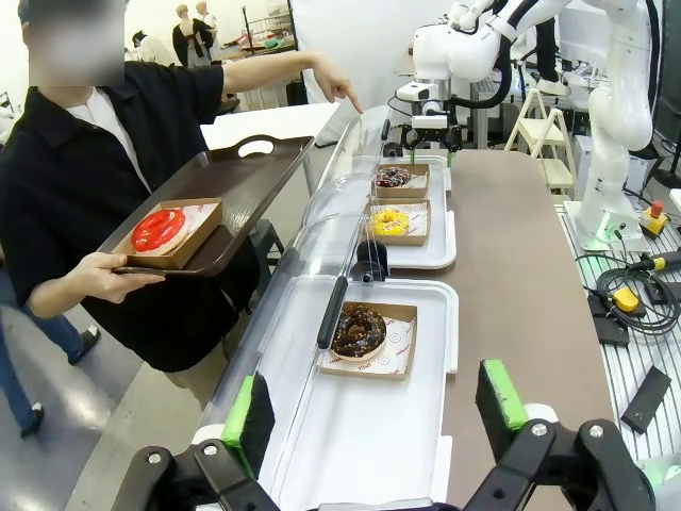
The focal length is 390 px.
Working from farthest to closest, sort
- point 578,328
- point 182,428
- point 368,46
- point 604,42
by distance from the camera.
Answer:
1. point 368,46
2. point 604,42
3. point 182,428
4. point 578,328

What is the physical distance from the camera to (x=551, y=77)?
197.7 cm

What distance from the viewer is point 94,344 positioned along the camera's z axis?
1.829 metres

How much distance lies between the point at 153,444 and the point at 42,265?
1.239 m

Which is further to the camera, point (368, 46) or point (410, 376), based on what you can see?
point (368, 46)

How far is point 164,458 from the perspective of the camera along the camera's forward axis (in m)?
0.088

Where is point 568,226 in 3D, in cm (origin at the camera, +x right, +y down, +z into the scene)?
(65.1, -9.7, 96.1)

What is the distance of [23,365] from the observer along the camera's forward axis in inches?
68.84

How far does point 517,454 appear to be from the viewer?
0.266 feet

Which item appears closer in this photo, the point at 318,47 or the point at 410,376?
the point at 410,376

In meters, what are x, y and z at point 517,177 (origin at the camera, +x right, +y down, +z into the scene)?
(0.464, -0.217, 0.918)

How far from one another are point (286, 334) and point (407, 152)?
656 millimetres

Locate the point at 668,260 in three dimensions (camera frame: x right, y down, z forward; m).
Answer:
(0.863, -0.001, 0.746)

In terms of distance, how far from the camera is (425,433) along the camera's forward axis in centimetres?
45.4

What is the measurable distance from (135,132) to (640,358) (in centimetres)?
106.6

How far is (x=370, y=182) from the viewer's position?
636mm

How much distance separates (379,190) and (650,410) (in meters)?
0.761

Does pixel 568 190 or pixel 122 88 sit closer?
pixel 122 88

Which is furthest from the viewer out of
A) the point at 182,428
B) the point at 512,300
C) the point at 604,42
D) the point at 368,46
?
the point at 368,46

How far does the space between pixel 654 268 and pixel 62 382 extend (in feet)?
8.381

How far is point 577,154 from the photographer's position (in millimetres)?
1984

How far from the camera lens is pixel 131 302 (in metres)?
0.596

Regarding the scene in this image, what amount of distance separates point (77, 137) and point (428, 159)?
83.7 centimetres
